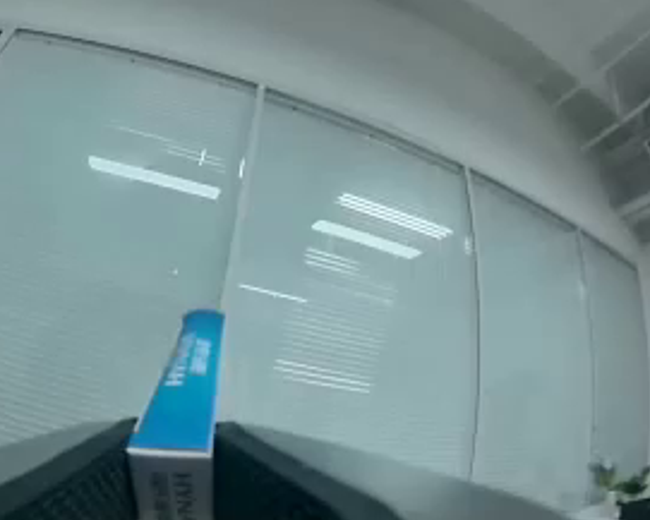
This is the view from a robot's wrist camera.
Prompt: Pixel (236, 382) or pixel (181, 434), which one's closer?
Response: pixel (181, 434)

Prompt: What is the distance between the camera and pixel (205, 109), in m? Number only.
Response: 1.24

Prompt: How far is pixel (236, 17) from me, looking through this camera, in m? Number only.
Response: 1.46

Prompt: Q: distance between pixel (348, 295) and pixel (437, 418), in m? Number only.
Response: 0.59

